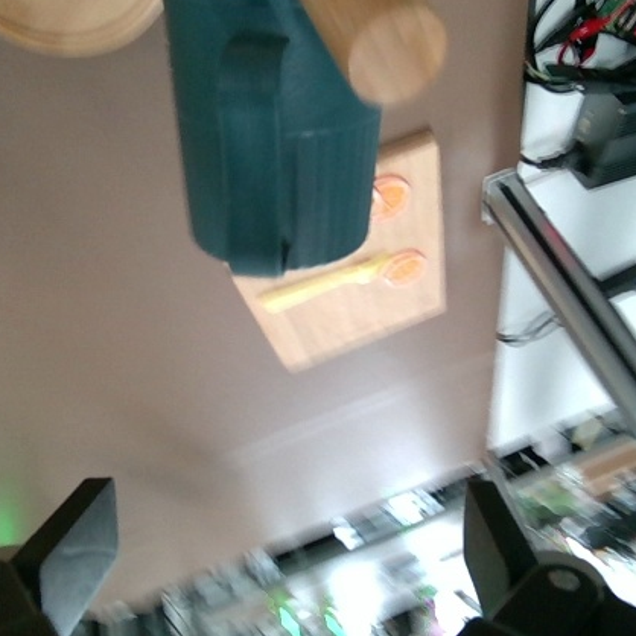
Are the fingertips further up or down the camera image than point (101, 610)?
up
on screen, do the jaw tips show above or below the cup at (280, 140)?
below
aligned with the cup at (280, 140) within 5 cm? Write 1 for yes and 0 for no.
0
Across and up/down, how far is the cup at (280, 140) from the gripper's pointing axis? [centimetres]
0.4 cm to the left / 10.6 cm up
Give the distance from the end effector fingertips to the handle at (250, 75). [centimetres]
12.4 cm
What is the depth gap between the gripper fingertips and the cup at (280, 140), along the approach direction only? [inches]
0.9 in
